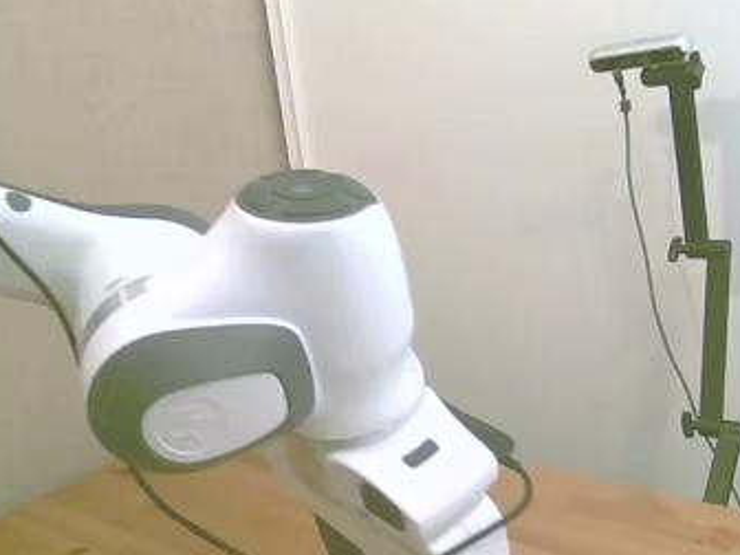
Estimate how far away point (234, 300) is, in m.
0.41
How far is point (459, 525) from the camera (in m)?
0.47
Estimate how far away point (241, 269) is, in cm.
41.3
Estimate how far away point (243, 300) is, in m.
0.41
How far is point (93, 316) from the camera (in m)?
0.45
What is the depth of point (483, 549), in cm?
47.0
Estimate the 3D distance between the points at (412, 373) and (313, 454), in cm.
7.1
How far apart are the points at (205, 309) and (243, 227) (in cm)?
4.3
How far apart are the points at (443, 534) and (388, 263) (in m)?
0.15
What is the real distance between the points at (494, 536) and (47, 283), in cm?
28.8
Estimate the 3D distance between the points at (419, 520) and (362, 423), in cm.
5.8
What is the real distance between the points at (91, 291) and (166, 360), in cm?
9.7
